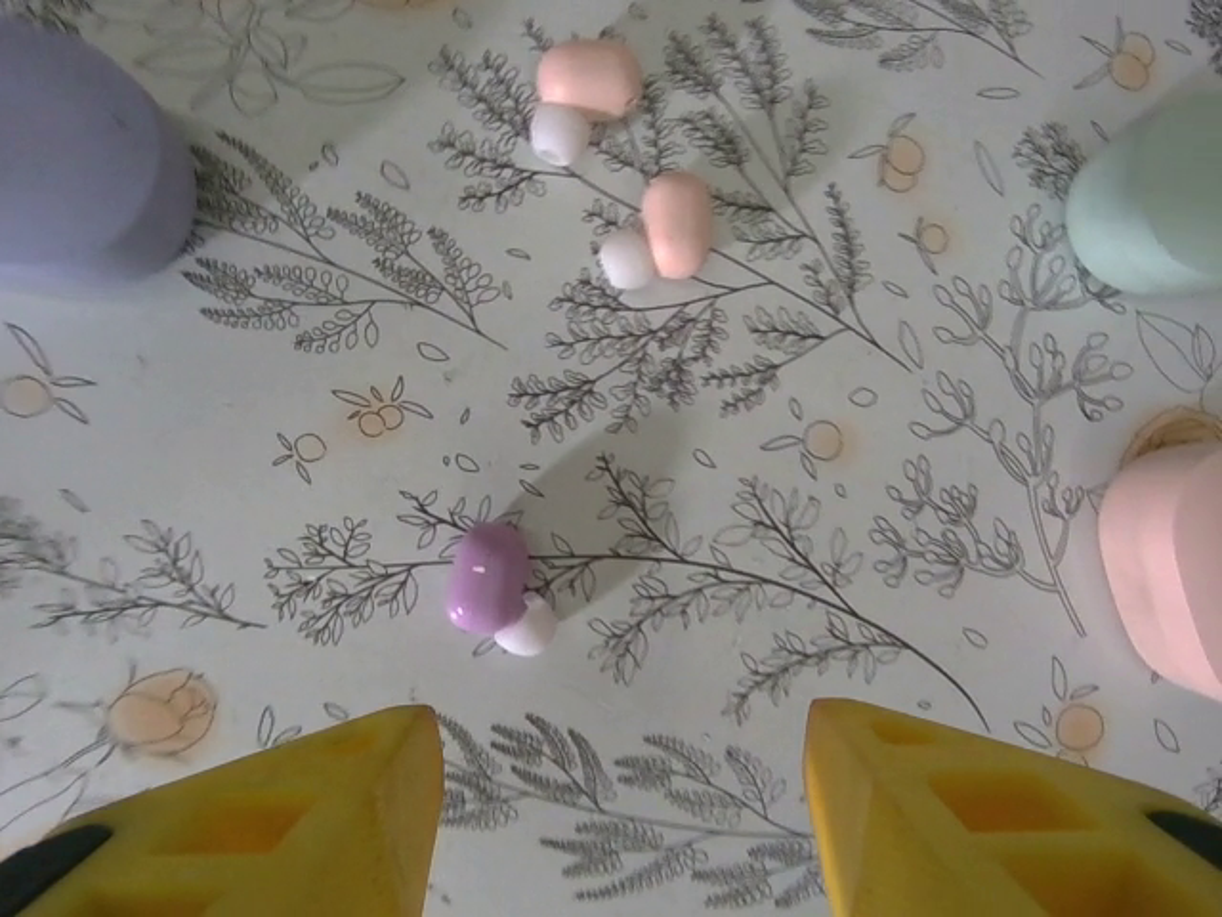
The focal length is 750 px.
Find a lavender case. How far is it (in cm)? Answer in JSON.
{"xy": [77, 155], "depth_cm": 11.8}
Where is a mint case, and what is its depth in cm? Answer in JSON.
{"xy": [1156, 191], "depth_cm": 15.4}
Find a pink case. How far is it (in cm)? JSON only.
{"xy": [1169, 575], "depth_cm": 15.6}
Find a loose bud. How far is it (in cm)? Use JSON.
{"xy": [491, 579], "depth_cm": 14.1}
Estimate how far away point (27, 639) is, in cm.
13.8
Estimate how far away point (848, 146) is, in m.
0.170
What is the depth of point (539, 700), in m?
0.154
